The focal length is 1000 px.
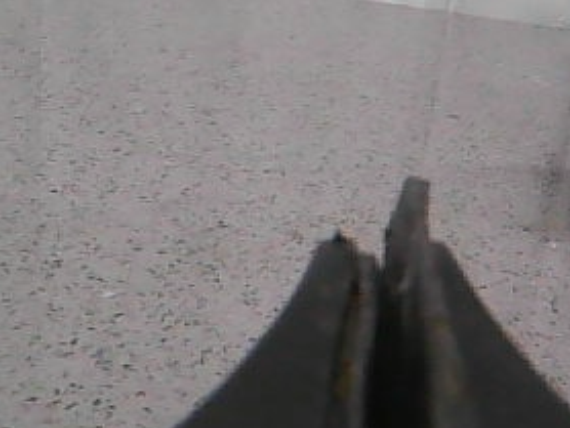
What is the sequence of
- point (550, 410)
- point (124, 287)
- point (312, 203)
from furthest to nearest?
point (312, 203)
point (124, 287)
point (550, 410)

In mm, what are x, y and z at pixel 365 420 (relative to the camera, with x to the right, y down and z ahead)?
(8, 20, 102)

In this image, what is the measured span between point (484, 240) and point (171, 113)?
178 millimetres

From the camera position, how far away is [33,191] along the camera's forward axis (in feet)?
1.312

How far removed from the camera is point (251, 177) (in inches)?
17.01

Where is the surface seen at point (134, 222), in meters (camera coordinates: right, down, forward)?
(-0.055, 0.002, 0.384)

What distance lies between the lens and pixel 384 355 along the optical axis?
11.6cm

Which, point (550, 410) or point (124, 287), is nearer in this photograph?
point (550, 410)

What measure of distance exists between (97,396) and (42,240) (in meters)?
0.093

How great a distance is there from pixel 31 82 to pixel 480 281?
265 millimetres

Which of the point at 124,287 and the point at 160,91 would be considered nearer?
the point at 124,287

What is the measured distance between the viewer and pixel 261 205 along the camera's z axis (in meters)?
0.407

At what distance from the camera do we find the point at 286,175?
438mm

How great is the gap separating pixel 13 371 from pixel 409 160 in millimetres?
226

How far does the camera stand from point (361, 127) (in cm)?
50.2

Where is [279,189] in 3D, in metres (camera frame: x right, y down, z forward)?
(-0.002, -0.010, 0.424)

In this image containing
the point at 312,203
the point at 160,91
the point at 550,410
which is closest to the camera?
the point at 550,410

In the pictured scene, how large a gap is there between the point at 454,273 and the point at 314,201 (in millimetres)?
301

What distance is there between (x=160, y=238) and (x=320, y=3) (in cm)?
41.6

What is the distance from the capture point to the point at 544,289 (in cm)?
36.2

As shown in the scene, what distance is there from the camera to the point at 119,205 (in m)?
0.395

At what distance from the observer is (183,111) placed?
1.644 ft
